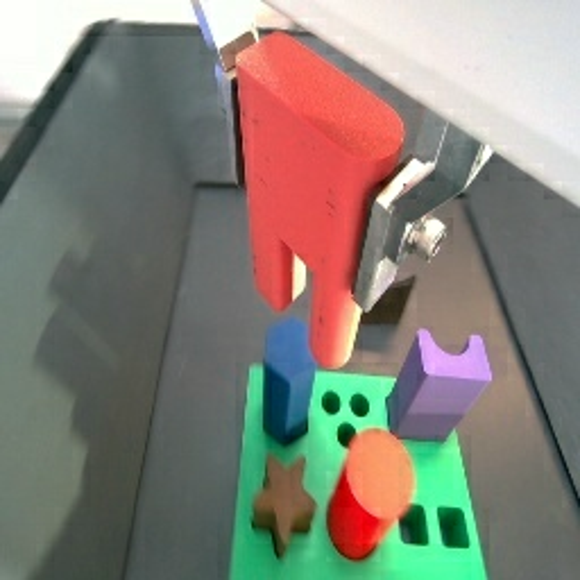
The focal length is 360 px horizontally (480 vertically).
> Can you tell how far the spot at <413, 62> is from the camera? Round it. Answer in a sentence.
The depth is 7 cm.
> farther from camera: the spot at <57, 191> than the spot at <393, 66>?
Yes.
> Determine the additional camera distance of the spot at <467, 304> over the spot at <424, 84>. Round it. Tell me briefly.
46 cm more distance.
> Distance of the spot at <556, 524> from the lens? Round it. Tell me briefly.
Roughly 39 cm.
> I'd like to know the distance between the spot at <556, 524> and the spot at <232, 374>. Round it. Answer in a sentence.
I get 39 cm.
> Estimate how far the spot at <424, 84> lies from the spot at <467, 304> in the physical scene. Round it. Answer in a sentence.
I'd say 52 cm.
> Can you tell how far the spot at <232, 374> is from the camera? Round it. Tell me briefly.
Looks like 46 cm.
